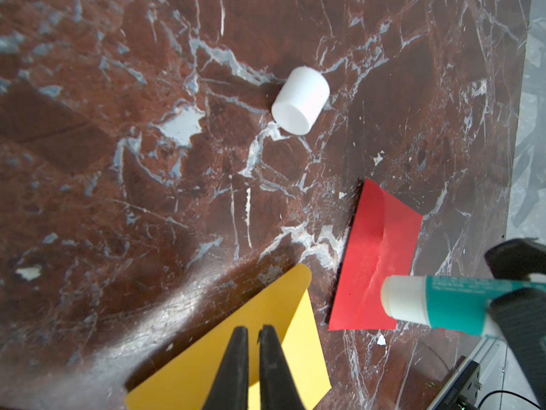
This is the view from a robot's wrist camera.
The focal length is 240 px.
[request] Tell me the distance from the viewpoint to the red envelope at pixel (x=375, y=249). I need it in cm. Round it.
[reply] Looks like 20 cm.
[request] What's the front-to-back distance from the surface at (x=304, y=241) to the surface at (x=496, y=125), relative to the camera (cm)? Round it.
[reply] The surface at (x=496, y=125) sits 21 cm further back.
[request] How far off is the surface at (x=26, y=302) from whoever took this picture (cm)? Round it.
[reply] The depth is 8 cm.
